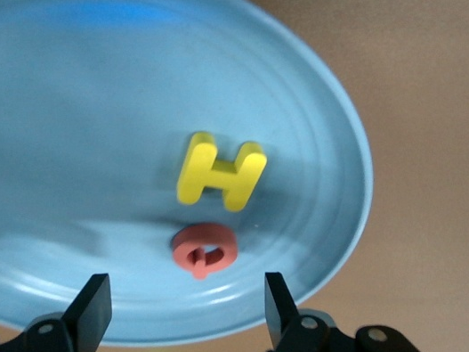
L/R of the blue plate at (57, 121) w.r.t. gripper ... left
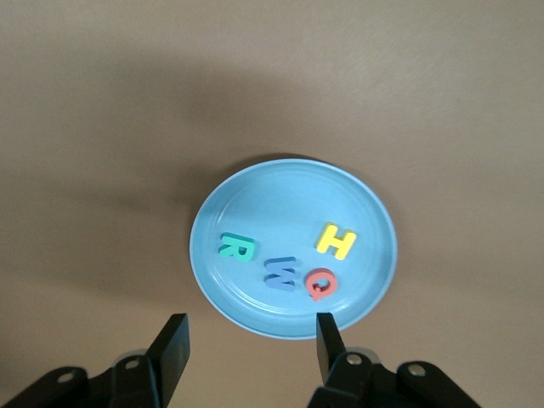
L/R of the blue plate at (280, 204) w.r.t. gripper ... right
